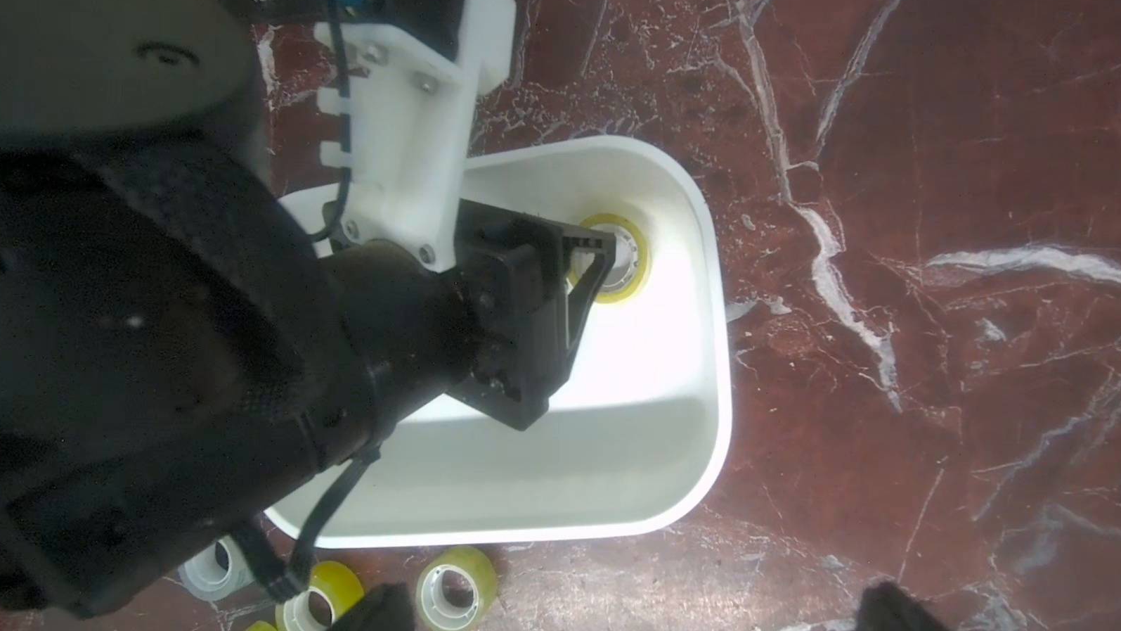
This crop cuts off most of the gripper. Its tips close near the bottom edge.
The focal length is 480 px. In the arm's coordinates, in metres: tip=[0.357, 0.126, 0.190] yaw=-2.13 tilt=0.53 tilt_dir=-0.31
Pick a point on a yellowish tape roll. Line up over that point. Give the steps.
Yellowish tape roll: pixel (335, 582)
Spot straight below the gripper: (678, 455)
Offset right in the image ≈ -0.212 m
Offset up in the image ≈ -0.082 m
Image right, in the arm's axes = (cos(yaw), sin(yaw)) = (cos(-2.13), sin(-2.13)) = (-0.531, -0.848)
Image up, in the arm's axes = (-sin(yaw), cos(yaw)) = (0.848, -0.531)
Move = offset right * image right + offset up * image up = -0.212 * (-0.531, -0.848) + (-0.082) * (0.848, -0.531) = (0.043, 0.223) m
Target = tip + move = (0.357, 0.126) + (0.043, 0.223) = (0.400, 0.349) m
Length of the move = sqrt(0.043^2 + 0.223^2) = 0.227 m
Lined up before the move (within 0.02 m)? 0.227 >= 0.02, so no
